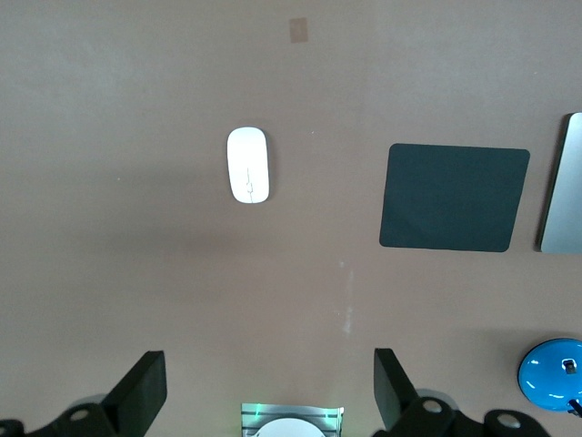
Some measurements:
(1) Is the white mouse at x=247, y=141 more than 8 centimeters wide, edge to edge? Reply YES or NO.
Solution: NO
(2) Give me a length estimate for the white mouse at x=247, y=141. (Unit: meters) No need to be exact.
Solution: 0.11 meters
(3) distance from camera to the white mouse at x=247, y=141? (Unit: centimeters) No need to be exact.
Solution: 51 centimeters
